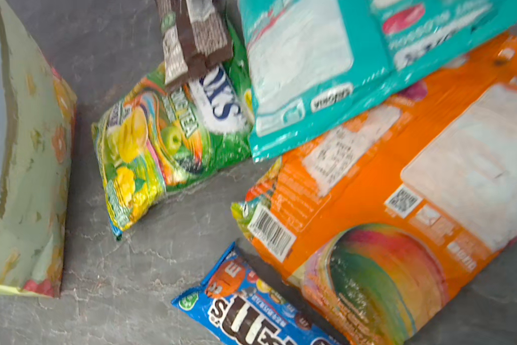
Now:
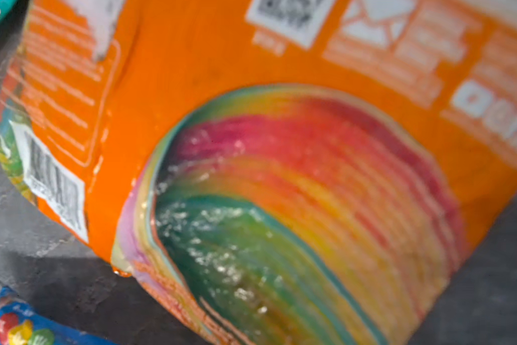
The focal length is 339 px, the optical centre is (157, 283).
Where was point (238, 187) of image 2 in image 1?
[368, 254]
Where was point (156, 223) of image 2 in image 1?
[329, 259]
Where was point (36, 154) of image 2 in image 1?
[266, 219]
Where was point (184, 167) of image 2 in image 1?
[348, 243]
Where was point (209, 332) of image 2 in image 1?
[337, 309]
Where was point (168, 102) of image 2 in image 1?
[347, 220]
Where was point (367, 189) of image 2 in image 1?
[415, 266]
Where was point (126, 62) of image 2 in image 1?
[333, 202]
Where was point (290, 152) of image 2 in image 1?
[391, 247]
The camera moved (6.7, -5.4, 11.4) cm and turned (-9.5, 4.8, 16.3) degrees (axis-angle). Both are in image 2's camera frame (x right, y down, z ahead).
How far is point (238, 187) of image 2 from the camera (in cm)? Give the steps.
Match in image 1: (368, 254)
Lens distortion: small, but non-square pixels can throw off triangulation
Estimated depth ≈ 6.1 cm
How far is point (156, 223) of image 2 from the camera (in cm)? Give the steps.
Match in image 1: (329, 259)
Lens distortion: small
Corrected for the turn = (329, 259) rotated by (9.5, -4.8, -16.3) degrees = (279, 160)
Parallax in x = 279 - 156 = 123 px
Pixels from centre = 279 - 157 = 122 px
Depth = (focal length * move right - pixels from centre * move ahead) / parallax = (339 * 6.7 - 122 * 11.4) / 123 = (2271.3 - 1390.8) / 123 = 880.5 / 123 = 7.2 cm
